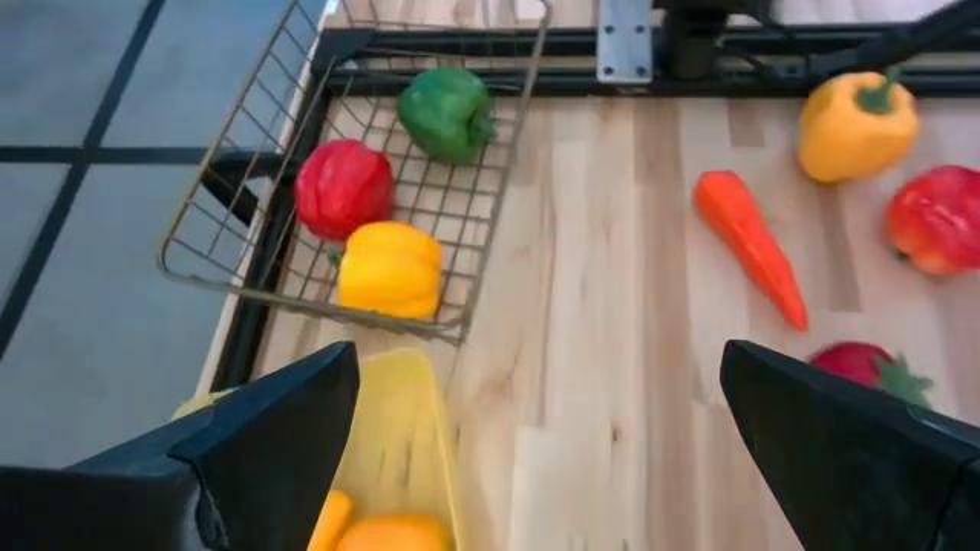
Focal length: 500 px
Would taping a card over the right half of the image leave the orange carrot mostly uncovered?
no
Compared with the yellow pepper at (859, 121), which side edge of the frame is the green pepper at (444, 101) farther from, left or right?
right
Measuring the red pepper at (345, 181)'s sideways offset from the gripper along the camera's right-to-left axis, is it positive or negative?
positive
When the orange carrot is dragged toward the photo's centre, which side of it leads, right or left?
left
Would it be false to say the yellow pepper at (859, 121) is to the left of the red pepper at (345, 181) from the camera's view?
yes
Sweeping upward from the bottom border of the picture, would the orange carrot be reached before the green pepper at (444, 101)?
yes
